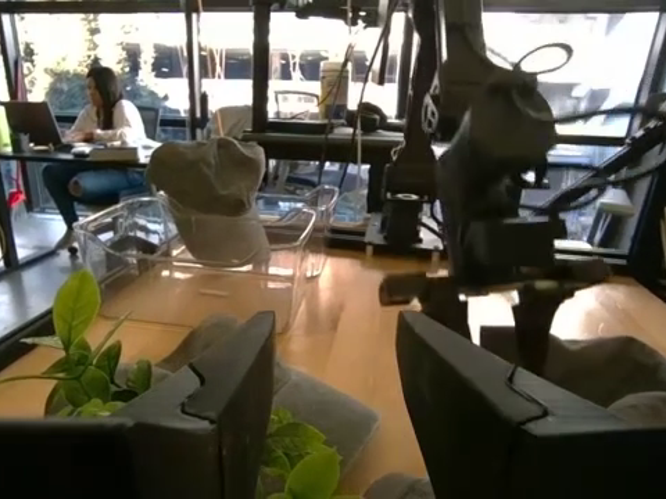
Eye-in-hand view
Query: How do pixel (247, 207) and pixel (512, 216) compare, which is closer to the camera? Reply in plain English.
Result: Pixel (512, 216) is the nearer one.
Query: Give me the range from the camera to pixel (196, 243). Reply in plain English.
Result: About 62.5cm from the camera.
Query: Camera distance of pixel (71, 103)? Reply in plain English.
Result: The camera is 354.4cm from pixel (71, 103).
Query: What's the camera's distance to pixel (455, 212)? Reply in plain English.
Result: Approximately 39.6cm.
Query: I'm wondering how far pixel (247, 207) is from pixel (455, 212). Reply in plain English.
Result: I get 30.7cm.
Query: Judge whether pixel (543, 345) lies more than 60cm away from the camera. (Y/N)
Result: N
